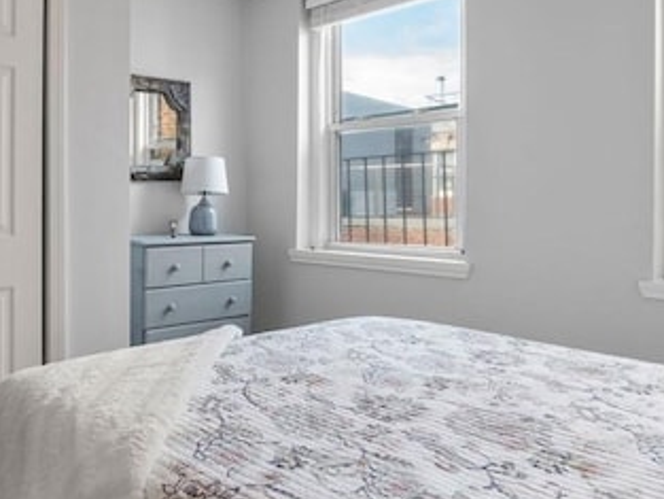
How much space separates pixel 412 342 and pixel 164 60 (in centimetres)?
258

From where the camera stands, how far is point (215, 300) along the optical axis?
358 cm

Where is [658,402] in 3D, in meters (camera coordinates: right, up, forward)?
(0.66, -0.31, 1.56)

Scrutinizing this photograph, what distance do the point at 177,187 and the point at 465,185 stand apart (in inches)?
65.3

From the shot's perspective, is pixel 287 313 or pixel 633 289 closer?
pixel 633 289

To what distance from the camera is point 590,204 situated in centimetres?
297

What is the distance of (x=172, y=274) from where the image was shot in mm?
3361

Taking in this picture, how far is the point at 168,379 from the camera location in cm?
139

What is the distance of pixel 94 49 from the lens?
7.95 feet

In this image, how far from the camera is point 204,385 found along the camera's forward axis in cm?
145

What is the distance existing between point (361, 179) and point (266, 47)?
1073 mm

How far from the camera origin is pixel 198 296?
11.5 feet

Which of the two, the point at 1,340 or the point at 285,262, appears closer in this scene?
the point at 1,340

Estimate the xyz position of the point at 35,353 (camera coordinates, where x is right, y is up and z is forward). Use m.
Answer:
(-1.11, -0.40, 2.31)

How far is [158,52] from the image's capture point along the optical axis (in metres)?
3.73

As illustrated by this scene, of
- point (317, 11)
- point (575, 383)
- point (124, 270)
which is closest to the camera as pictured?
point (575, 383)

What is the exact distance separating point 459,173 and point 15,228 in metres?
2.20

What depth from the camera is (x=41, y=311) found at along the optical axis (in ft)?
7.63

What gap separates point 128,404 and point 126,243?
1.51m

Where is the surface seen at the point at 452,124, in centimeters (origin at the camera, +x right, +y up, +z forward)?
(60, 66, 354)

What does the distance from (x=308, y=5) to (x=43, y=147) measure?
7.22ft

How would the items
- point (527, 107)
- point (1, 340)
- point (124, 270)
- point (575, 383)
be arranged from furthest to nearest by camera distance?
point (527, 107), point (124, 270), point (1, 340), point (575, 383)

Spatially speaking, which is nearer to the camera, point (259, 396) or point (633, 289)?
point (259, 396)
